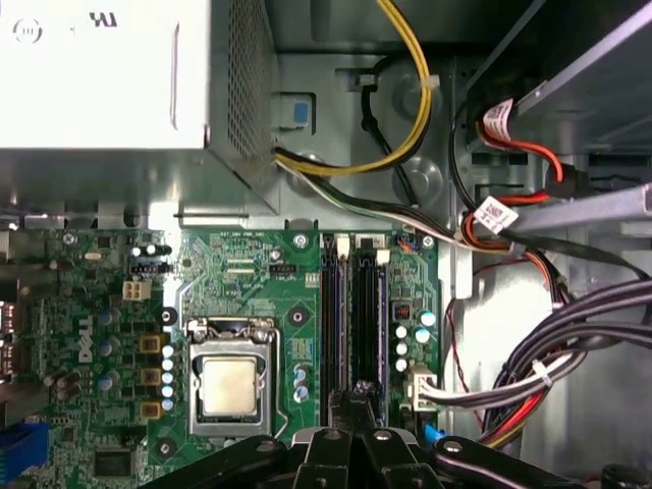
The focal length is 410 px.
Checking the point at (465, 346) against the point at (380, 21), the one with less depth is the point at (380, 21).
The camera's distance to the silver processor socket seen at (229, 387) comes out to 22 centimetres.
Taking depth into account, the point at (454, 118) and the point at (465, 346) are 14 centimetres apart.
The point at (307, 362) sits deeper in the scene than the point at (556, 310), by 4 centimetres.
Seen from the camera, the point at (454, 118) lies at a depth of 24 centimetres.
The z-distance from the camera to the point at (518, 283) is 25 centimetres.
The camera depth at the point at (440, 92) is 24 centimetres.
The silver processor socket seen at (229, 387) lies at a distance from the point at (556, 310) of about 17 centimetres.
